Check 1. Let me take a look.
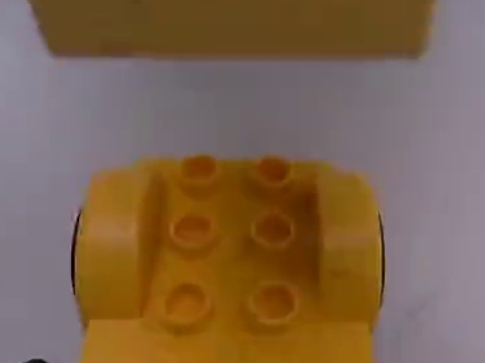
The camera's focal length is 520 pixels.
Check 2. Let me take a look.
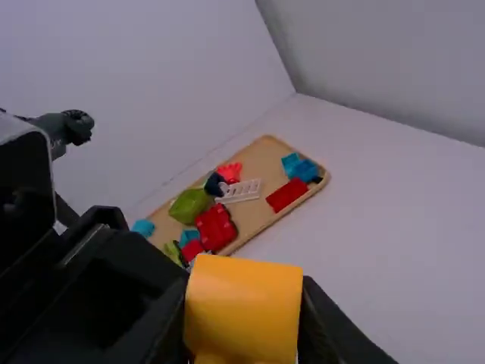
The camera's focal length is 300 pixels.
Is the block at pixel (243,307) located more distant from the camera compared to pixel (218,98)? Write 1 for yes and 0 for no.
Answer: 0
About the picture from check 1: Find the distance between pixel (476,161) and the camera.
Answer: 150 millimeters from the camera.
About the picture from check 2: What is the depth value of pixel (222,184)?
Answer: 571 millimeters from the camera.
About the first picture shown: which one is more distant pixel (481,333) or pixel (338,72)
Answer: Pixel (338,72) lies farther out.
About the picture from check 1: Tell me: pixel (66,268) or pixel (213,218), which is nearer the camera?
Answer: Pixel (213,218), by the look of it.
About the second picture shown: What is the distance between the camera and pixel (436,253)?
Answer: 311 millimeters or so.
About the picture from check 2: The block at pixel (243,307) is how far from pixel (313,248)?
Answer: Somewhere around 335 millimeters.
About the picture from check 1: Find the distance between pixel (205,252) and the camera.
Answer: Somewhere near 98 millimeters.
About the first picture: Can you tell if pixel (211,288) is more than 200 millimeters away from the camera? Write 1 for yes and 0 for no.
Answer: 0
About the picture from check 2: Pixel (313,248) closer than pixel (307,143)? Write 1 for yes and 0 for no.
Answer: 1
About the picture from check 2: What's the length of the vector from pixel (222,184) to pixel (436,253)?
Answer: roughly 364 millimeters
